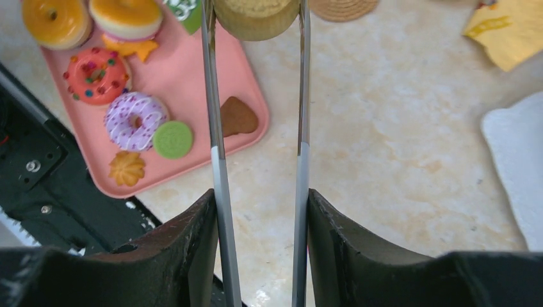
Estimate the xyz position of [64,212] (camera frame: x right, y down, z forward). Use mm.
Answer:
(-250, 68, 330)

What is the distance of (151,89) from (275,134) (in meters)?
0.158

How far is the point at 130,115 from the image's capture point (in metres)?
0.306

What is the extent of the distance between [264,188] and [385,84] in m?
0.190

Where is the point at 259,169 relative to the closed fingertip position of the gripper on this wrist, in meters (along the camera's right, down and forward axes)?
(-0.011, -0.003, 0.183)

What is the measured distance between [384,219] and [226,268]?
0.261m

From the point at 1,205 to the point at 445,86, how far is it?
1.813ft

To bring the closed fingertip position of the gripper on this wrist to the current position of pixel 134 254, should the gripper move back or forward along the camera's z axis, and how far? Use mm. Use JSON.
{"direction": "back", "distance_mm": 87}

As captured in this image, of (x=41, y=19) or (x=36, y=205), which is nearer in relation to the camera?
(x=41, y=19)

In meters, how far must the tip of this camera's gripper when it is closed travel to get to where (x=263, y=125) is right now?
0.187

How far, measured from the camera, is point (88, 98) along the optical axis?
0.303 m

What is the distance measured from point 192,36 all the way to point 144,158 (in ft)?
0.516

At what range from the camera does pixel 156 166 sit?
1.086 feet

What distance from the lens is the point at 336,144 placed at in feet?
1.084

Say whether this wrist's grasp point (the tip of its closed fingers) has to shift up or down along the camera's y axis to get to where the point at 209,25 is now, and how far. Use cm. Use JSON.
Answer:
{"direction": "up", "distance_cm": 10.3}

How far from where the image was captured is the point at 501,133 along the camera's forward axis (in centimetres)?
31.3

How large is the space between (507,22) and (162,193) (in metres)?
0.452

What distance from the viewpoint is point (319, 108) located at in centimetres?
33.1

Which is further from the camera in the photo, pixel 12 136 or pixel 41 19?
pixel 12 136

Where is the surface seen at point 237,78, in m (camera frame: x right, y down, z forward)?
(-0.041, -0.091, 0.328)

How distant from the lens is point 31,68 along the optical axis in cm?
33.7

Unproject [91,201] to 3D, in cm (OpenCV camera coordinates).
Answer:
(-21.9, 5.6, 33.2)

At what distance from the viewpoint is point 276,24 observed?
18.8 cm

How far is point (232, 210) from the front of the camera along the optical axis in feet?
1.091
